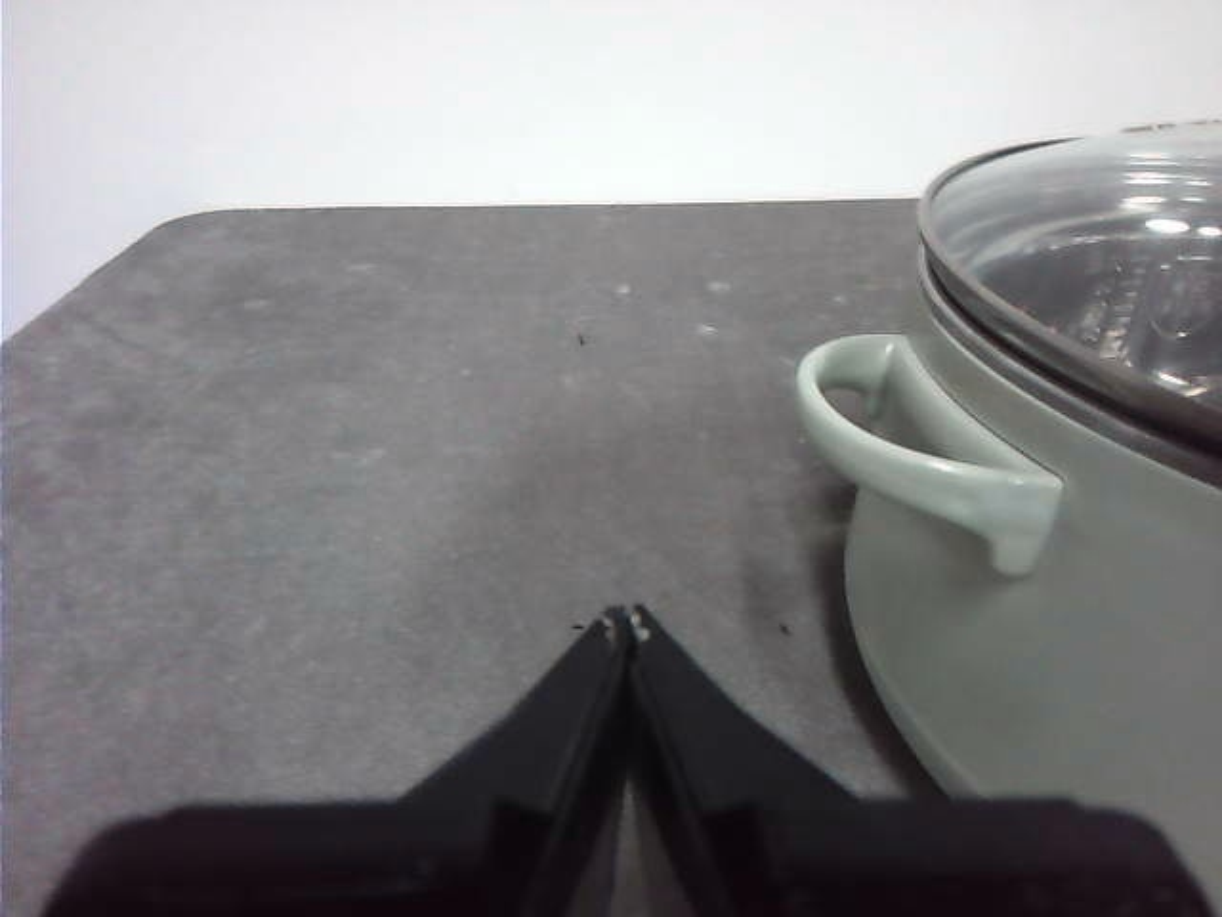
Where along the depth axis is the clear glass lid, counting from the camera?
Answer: Approx. 28.8cm
